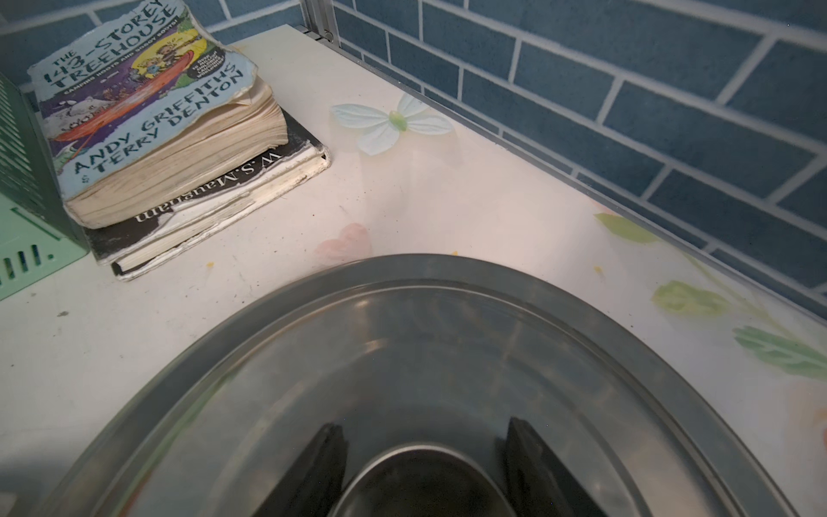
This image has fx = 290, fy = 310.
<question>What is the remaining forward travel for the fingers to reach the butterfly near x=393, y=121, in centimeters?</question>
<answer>22.5 centimeters</answer>
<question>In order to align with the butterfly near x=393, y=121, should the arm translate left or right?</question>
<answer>left</answer>
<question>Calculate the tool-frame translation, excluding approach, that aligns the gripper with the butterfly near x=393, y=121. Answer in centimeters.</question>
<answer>left: 2.5 centimeters and up: 8.1 centimeters</answer>
